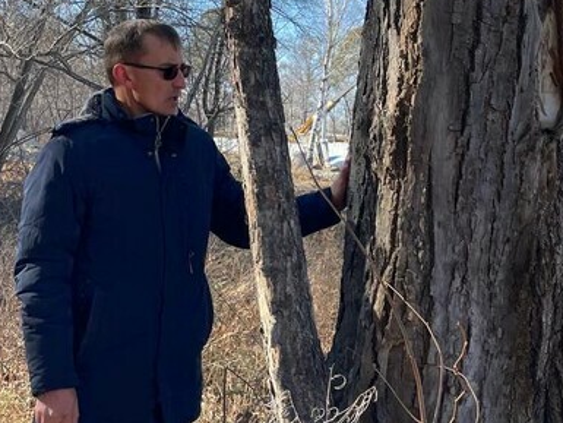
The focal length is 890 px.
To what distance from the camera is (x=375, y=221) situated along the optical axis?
2.42 metres

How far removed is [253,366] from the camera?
5211mm

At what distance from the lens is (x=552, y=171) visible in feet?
7.32

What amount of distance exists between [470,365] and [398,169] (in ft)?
1.75

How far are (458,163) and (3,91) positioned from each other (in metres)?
17.0

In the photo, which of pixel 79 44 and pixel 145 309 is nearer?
pixel 145 309

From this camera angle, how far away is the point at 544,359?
232cm

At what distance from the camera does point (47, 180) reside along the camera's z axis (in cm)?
241

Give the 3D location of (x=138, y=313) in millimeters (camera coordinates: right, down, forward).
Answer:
(-388, 273, 2487)

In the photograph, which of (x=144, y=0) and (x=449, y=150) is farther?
(x=144, y=0)

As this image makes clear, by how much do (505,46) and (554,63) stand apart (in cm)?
13

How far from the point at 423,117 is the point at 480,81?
18 centimetres

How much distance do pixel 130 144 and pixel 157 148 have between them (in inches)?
3.0

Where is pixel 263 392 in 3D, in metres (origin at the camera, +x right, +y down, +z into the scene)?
(-0.08, 0.84, 4.32)

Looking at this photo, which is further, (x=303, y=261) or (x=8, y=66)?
(x=8, y=66)

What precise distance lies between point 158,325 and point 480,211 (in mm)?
936

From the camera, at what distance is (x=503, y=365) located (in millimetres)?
2328

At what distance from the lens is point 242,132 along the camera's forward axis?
257 centimetres

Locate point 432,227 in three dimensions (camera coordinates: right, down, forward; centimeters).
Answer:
(39, 4, 231)

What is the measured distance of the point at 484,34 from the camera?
2184 millimetres

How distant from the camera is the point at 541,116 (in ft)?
7.24
